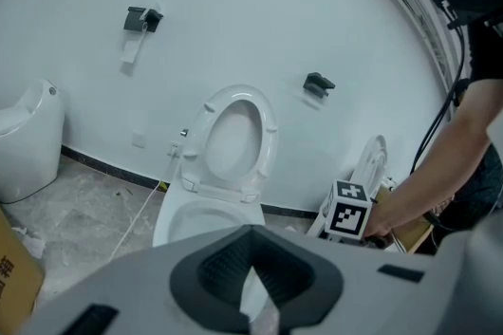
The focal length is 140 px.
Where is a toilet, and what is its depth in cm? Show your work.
Position in the image: (230, 148)
Edges: (180, 162), (268, 177)
Apparent size = √((268 - 180)² + (177 - 162)²) = 89 px
Actual size ≈ 35.4 cm
Distance = focal length × actual size / apparent size = 140 × 35.4 / 89 = 55.7 cm
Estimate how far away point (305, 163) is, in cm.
108.1
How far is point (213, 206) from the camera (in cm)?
53.5
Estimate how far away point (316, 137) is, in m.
1.02
